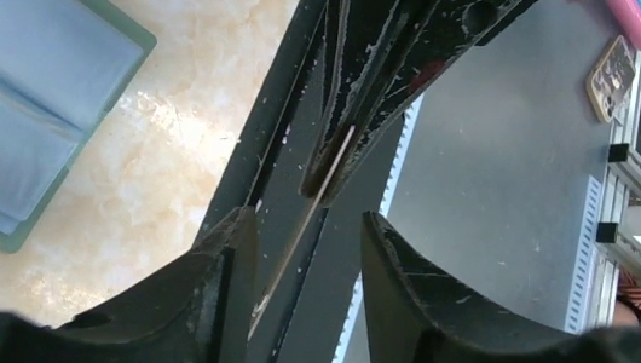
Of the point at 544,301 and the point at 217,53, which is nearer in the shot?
the point at 217,53

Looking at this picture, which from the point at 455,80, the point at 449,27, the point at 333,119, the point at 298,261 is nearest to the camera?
the point at 449,27

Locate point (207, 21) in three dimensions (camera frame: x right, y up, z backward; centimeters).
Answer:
(-8.4, 11.9, -38.0)

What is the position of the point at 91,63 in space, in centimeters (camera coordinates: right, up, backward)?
(-13.8, 7.1, -30.6)

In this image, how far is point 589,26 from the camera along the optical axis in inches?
29.78

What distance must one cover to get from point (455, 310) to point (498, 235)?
0.54 meters

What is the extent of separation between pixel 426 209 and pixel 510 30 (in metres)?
0.27

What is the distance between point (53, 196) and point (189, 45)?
0.14 metres

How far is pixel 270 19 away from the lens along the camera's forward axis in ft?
1.36

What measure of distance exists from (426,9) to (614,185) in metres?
0.76

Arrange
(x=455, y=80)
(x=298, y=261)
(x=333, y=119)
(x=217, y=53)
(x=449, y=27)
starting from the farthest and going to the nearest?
(x=455, y=80) → (x=298, y=261) → (x=217, y=53) → (x=333, y=119) → (x=449, y=27)

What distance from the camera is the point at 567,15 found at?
2.356ft

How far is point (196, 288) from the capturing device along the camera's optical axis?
88 millimetres

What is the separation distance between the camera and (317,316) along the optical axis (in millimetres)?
423

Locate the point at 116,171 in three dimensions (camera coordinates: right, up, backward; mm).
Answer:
(-132, 7, -334)

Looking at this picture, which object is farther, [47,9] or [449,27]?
[47,9]

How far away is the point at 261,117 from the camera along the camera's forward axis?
0.41 meters

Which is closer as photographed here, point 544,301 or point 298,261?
point 298,261

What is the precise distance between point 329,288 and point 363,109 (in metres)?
0.30

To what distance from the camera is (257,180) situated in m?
0.40

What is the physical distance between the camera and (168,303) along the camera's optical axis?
0.08 meters

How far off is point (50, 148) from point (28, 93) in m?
0.03

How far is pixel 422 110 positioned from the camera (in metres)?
0.52
